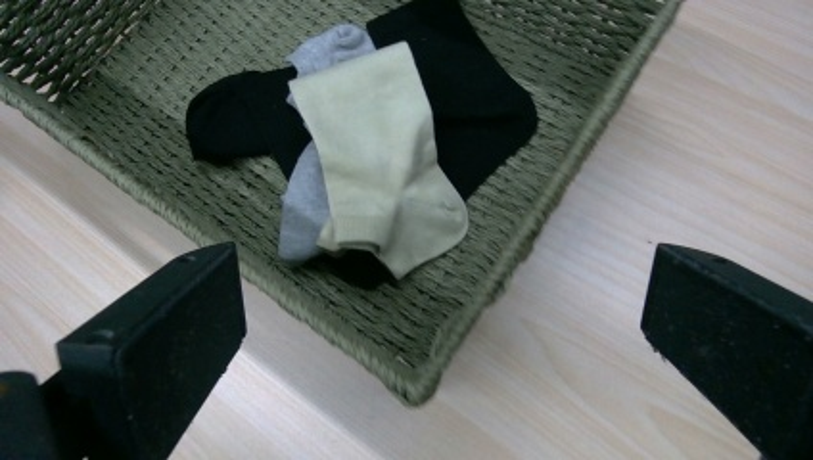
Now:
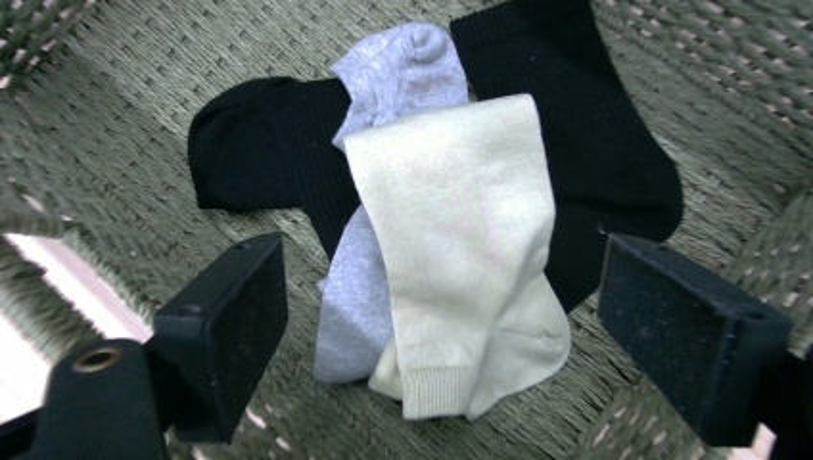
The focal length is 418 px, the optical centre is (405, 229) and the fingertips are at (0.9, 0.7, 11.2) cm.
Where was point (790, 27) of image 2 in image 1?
out of view
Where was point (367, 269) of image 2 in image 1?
[313, 174]
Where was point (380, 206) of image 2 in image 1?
[314, 117]
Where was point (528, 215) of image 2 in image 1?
[413, 115]
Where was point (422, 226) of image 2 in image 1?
[344, 130]
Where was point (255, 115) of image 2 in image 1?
[233, 96]
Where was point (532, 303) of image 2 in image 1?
[432, 185]
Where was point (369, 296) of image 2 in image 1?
[316, 194]
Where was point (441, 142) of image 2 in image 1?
[351, 75]
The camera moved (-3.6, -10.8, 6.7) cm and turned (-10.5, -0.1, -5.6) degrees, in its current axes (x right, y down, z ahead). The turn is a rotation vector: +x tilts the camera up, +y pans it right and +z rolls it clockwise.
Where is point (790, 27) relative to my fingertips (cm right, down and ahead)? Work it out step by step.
In image 1: out of view, so can't triangulate
Depth by eye ≈ 16.7 cm
Right of the camera = (x − centre x) × depth ÷ focal length = (790 − 405) × 16.7 ÷ 418 = 15.4 cm
Down from the camera = (y − centre y) × depth ÷ focal length = (27 − 229) × 16.7 ÷ 418 = -8.1 cm
From the fingertips = (right, down, depth) − fingertips = (15.4, -8.1, 16.7) − (0.9, 0.7, 11.2) = (14.5, -8.8, 5.5) cm
If I closed now, would that point be between the fingertips? no
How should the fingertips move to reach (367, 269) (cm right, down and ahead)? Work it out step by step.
In image 1: (313, 174)
Lens distortion: small
Without the rotation = (313, 174) rotated by (10.5, 0.1, 5.6) degrees = (320, 84)
Disparity in y = 84 − 269 = -185 px
Pixels from centre = 84 − 229 = -145 px
Depth = (focal length × move down − pixels from centre × move ahead) ÷ disparity = (418 × (-10.8) − (-145) × 6.7) ÷ (-185) = (-4514.4 − (-971.5)) ÷ (-185) = -3542.9 ÷ (-185) = 19.2 cm
Right of the camera = (x − centre x) × depth ÷ focal length = (367 − 405) × 19.2 ÷ 418 = -1.7 cm
Down from the camera = (y − centre y) × depth ÷ focal length = (269 − 229) × 19.2 ÷ 418 = 1.8 cm
From the fingertips = (right, down, depth) − fingertips = (-1.7, 1.8, 19.2) − (0.9, 0.7, 11.2) = (-2.6, 1.1, 8.0) cm
If I closed now, would that point be between the fingertips? no
